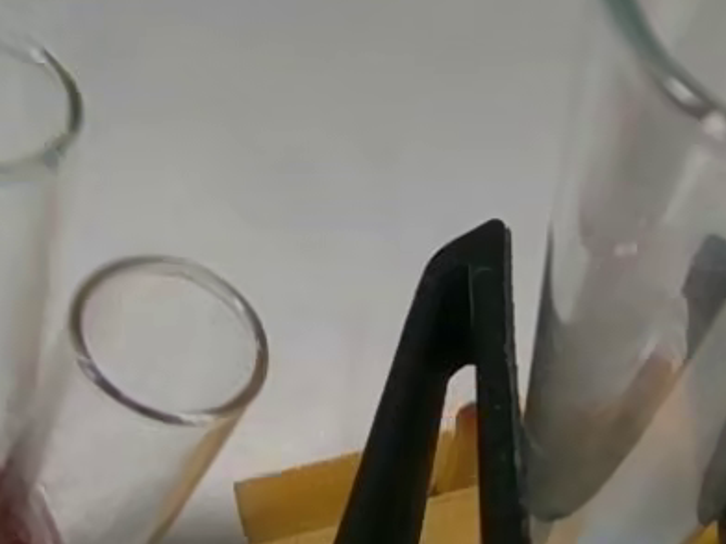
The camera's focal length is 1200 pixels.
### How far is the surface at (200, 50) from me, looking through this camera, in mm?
311 mm

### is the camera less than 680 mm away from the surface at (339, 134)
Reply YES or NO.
YES

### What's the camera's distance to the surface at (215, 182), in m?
0.295 m

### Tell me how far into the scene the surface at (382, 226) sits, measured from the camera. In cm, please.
29.0 cm

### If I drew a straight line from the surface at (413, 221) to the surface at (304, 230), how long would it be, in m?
0.026 m

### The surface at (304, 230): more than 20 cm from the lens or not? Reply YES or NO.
YES

